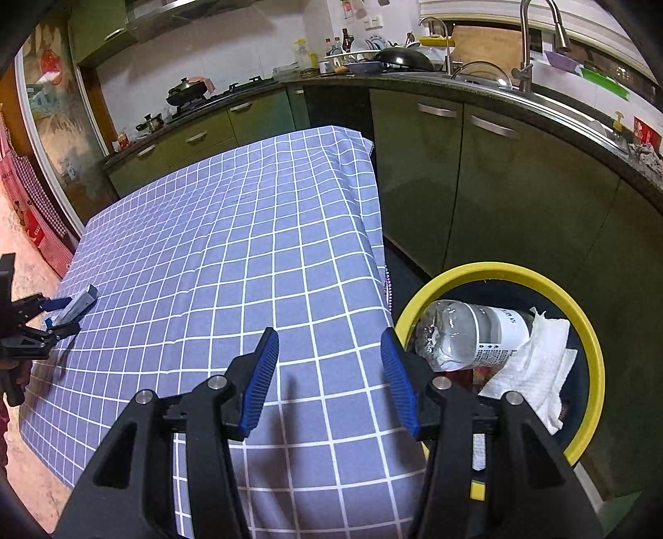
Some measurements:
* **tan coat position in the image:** No tan coat visible.
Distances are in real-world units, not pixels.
* **Euclidean distance the spot at pixel (212, 150) to the spot at pixel (395, 249):** 1.233 m.
* **the white paper towel z distance from camera:** 0.154 m.
